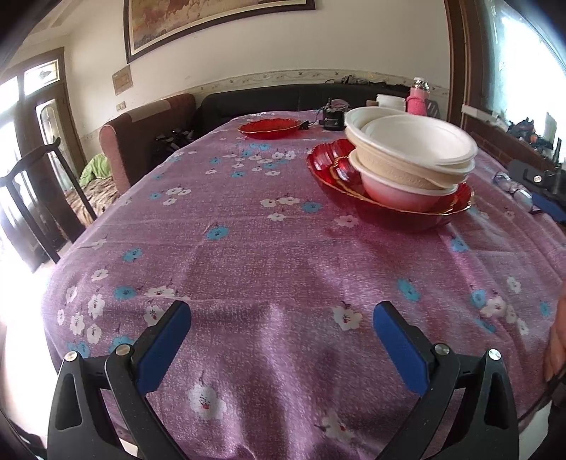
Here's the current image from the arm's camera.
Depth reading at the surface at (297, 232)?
209 mm.
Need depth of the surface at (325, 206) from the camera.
241 mm.
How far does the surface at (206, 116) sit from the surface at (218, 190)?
1617 mm.
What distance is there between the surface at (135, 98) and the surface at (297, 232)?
2599 mm.
